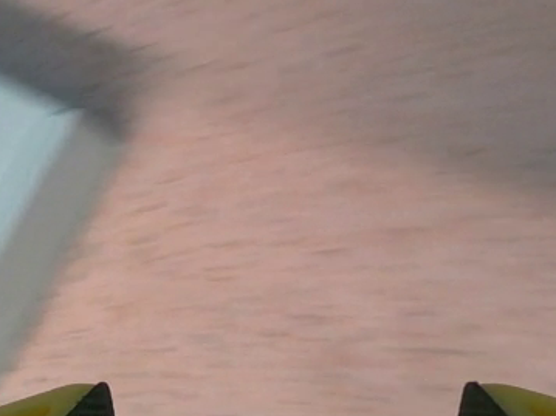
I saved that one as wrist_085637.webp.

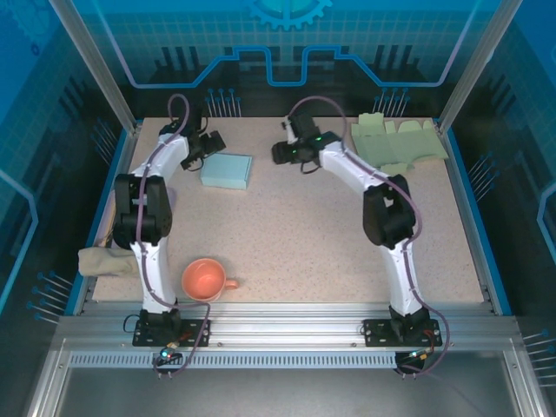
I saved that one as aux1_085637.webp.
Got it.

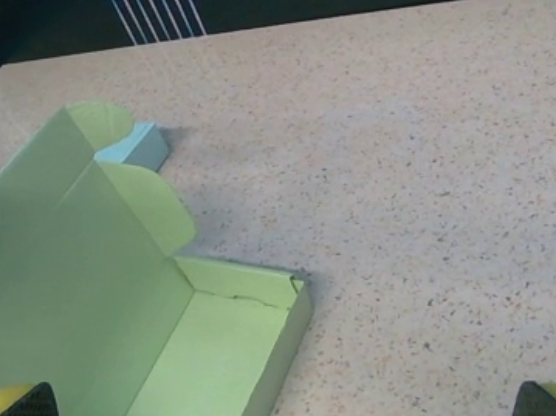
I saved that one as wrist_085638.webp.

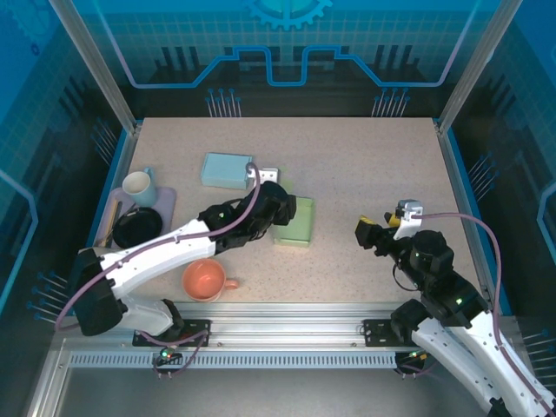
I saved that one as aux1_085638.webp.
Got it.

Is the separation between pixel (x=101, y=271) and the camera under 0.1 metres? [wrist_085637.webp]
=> No.
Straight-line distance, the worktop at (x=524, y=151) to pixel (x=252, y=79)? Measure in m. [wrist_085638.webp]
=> 0.307
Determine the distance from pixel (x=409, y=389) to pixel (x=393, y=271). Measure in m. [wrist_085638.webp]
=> 0.088
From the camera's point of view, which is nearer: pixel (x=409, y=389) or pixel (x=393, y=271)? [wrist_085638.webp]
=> pixel (x=409, y=389)
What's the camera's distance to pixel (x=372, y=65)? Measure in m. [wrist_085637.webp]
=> 0.215
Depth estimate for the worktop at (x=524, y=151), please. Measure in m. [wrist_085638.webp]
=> 0.458
